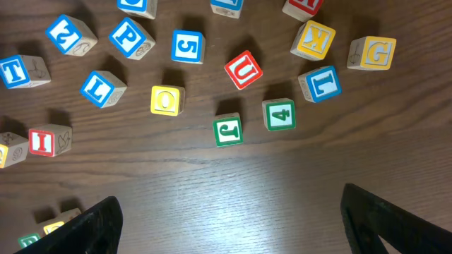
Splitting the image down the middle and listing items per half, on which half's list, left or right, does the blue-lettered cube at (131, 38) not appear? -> right
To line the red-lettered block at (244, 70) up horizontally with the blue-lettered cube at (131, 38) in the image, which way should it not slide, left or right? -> right
